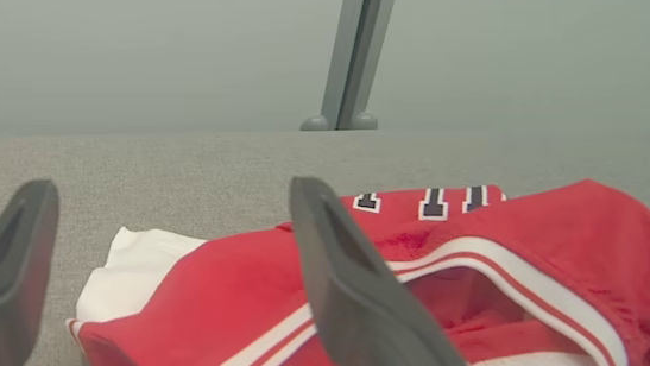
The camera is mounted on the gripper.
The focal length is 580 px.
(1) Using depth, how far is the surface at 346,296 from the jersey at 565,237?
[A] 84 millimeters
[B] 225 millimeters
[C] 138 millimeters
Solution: B
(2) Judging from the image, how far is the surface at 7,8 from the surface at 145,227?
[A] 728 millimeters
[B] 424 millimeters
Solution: B
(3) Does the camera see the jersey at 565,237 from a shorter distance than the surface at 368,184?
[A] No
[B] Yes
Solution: B
